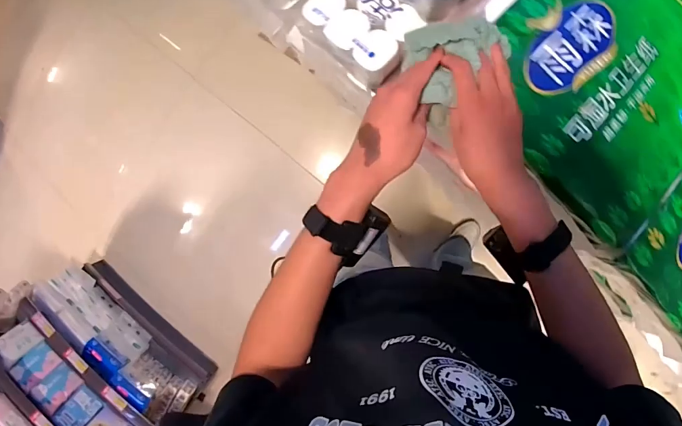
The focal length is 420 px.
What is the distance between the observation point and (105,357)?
4.447ft

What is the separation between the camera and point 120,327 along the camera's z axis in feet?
4.98

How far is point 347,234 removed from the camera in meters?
0.41

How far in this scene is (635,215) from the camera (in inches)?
16.77

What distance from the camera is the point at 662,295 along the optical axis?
0.44 meters

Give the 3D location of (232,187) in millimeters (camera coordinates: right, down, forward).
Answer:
(-476, -122, 1789)

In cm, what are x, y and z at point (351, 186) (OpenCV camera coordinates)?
(1.0, -2.5, 40.0)

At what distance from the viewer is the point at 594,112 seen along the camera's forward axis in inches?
16.48

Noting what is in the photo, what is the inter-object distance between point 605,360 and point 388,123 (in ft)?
1.02

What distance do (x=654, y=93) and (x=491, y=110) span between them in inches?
9.80

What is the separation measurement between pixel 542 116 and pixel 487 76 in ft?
0.30

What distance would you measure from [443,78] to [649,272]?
37.1 cm

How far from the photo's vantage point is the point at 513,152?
0.40 meters

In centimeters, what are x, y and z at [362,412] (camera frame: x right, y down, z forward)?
(1.3, 14.7, 28.3)

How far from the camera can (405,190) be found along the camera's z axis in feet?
4.90

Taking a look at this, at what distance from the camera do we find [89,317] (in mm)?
1434
